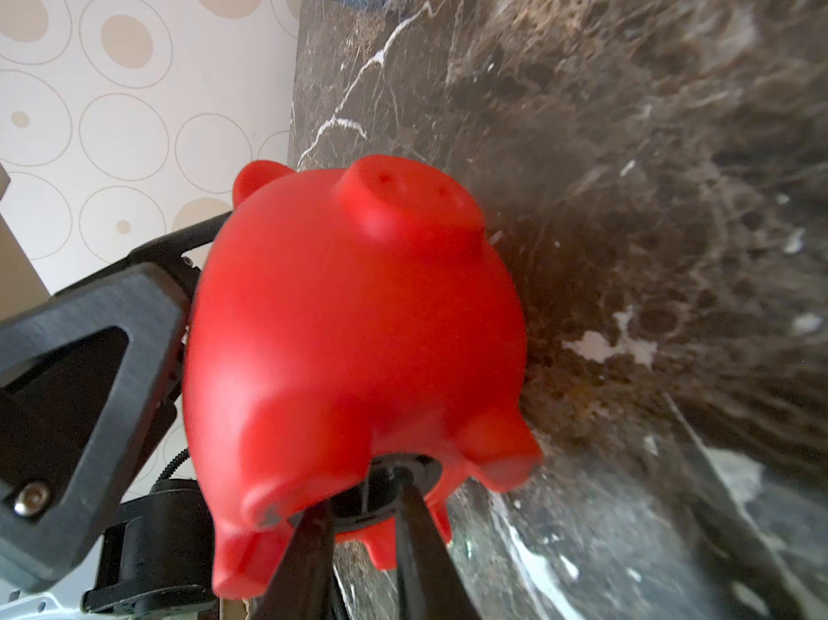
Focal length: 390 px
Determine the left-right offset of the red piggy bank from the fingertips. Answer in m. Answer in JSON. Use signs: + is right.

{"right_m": -0.003}

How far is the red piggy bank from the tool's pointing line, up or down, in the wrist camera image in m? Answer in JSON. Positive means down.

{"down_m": -0.038}

